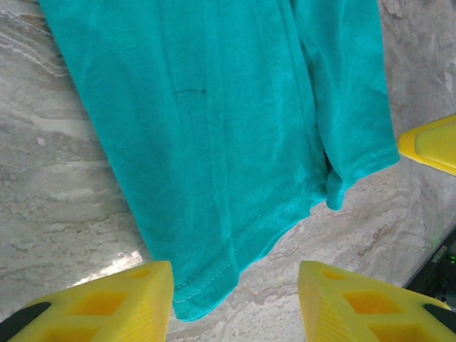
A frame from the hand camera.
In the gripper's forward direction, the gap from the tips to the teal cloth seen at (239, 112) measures 0.06 meters.
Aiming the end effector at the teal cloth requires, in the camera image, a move up.
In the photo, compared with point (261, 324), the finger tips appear higher.
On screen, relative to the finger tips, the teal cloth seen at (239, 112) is higher.
